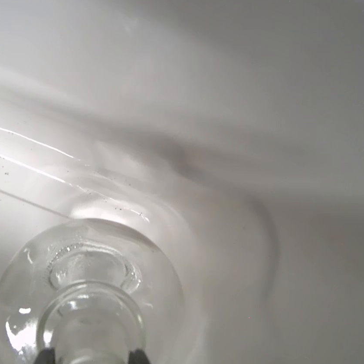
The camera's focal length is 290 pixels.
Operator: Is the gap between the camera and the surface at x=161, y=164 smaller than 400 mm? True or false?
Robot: True
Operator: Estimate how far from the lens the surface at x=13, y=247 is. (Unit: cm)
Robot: The surface at x=13, y=247 sits about 16.6 cm away.
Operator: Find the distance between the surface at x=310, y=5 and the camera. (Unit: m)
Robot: 0.252 m or so.
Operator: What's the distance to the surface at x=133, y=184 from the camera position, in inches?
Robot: 7.8 in or so.
